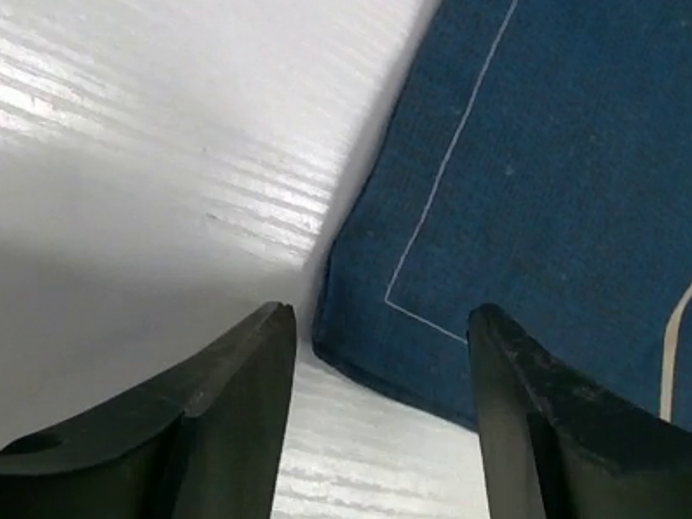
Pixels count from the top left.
Comparing the surface at column 539, row 218 with the surface at column 49, row 267, the nearer to the camera is the surface at column 49, row 267.
The depth at the surface at column 318, row 80 is 16.5 centimetres.
Seen from the camera, the surface at column 203, row 359 lies at a depth of 11.0 centimetres.
Taking depth into account, the surface at column 539, row 218 and the surface at column 468, row 305 are 3.5 centimetres apart.
